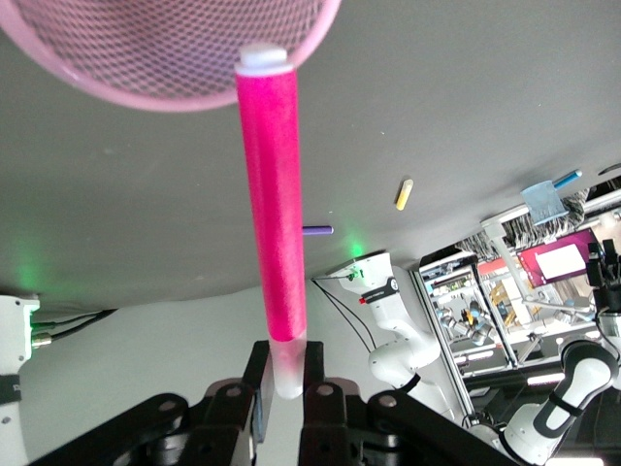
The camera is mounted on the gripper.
Give me the width of the marker, please. Report lengths in meters.
The marker measures 0.013 metres across.

From where the camera stands, is the cup or the marker closer?
Comparing the cup and the marker, the smaller distance from the camera belongs to the marker.

Report the point-to-point distance between the marker at (274, 194) and the cup at (147, 58). Report lengths in meters.
The real-world distance between the marker and the cup is approximately 0.083 metres.

